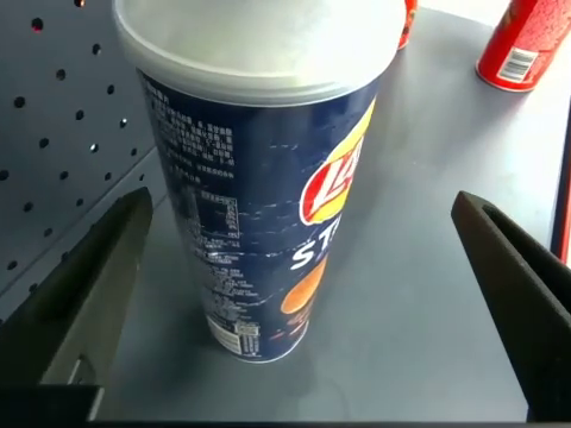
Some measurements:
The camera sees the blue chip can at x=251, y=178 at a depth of 0.104 meters.
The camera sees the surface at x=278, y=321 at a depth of 0.188 meters.
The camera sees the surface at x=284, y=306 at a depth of 0.174 meters.
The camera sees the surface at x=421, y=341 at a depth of 0.250 meters.
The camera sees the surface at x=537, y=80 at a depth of 0.414 meters.
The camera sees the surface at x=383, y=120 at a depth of 0.386 meters.
